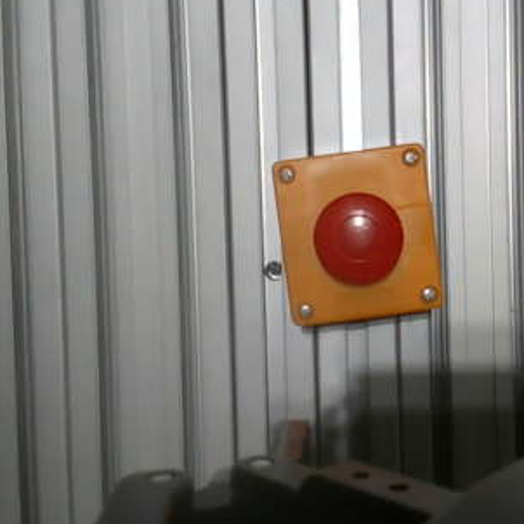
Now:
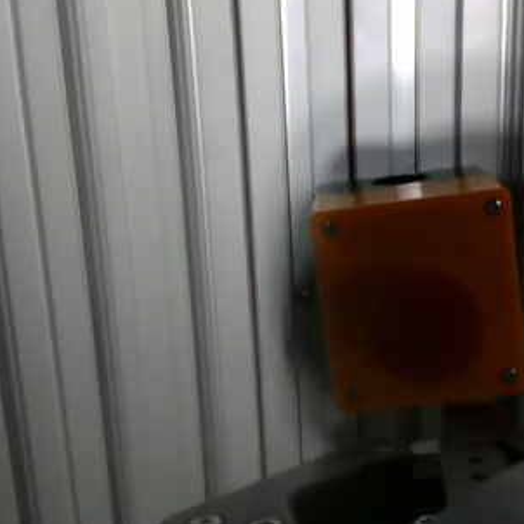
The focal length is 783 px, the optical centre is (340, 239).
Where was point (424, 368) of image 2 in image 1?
[358, 274]
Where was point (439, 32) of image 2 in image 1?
[374, 56]
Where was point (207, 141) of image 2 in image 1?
[196, 139]
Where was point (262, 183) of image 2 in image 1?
[238, 172]
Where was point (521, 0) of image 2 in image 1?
[434, 33]
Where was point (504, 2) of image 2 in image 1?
[421, 34]
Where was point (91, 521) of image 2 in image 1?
[82, 474]
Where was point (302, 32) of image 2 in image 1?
[271, 56]
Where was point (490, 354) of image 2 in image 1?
[412, 275]
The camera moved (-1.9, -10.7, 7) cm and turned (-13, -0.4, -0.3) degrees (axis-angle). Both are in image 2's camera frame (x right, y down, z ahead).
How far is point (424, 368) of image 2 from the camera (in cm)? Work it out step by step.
Match in image 1: (358, 274)
Lens distortion: small
With the camera's turn undone = (358, 274) rotated by (13, 0.4, 0.3) degrees = (364, 95)
Parallax in y = 95 - 368 = -273 px
Pixels from centre = 95 - 239 = -144 px
Depth = (focal length × move down - pixels from centre × move ahead) / parallax = (783 × (-10.7) - (-144) × 7) / (-273) = (-8378.1 - (-1008)) / (-273) = -7370.1 / (-273) = 27.0 cm
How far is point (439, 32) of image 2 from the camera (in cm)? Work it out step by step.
Match in image 1: (374, 56)
Lens distortion: small
With the camera's turn undone = (374, 56) rotated by (13, 0.4, 0.3) degrees = (384, -145)
Parallax in y = -145 - 32 = -177 px
Pixels from centre = -145 - 239 = -384 px
Depth = (focal length × move down - pixels from centre × move ahead) / parallax = (783 × (-10.7) - (-384) × 7) / (-177) = (-8378.1 - (-2688)) / (-177) = -5690.1 / (-177) = 32.1 cm
